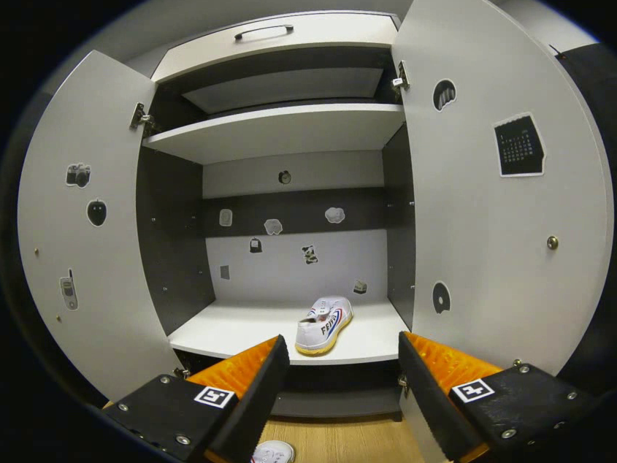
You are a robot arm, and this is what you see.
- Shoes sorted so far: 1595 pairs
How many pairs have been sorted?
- So far, 1595 pairs have been sorted.
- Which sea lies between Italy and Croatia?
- The Adriatic Sea
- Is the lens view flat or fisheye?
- Fisheye, with dark corners
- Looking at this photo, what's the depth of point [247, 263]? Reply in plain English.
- Looks like 64.0 cm.
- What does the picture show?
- An open cabinet with stickers on its doors and back holds a white shoe on a shelf, with two black and orange gripper fingers in front.
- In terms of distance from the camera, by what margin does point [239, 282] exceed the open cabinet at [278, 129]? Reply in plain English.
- 25.6 cm.
